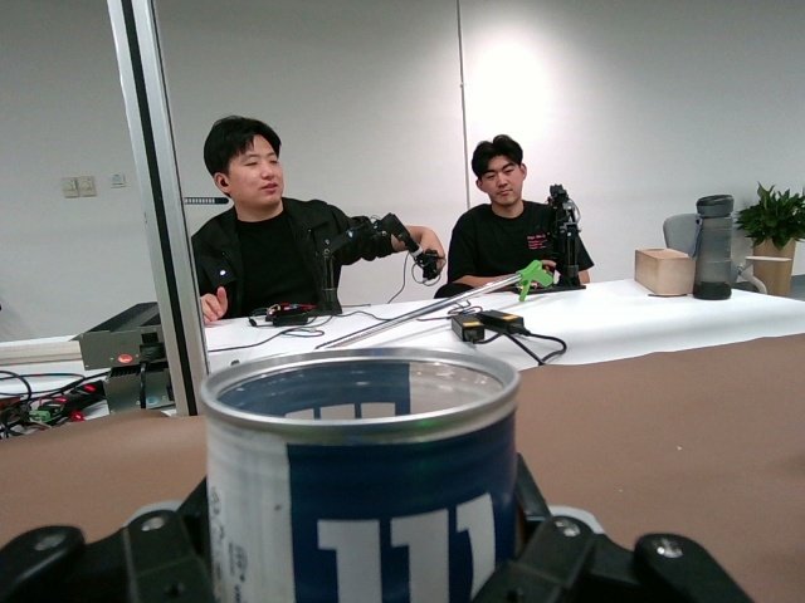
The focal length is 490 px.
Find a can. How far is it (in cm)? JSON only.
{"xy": [361, 465], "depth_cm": 9.6}
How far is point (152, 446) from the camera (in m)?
0.53
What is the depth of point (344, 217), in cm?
162.5
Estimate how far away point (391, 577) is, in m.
0.10
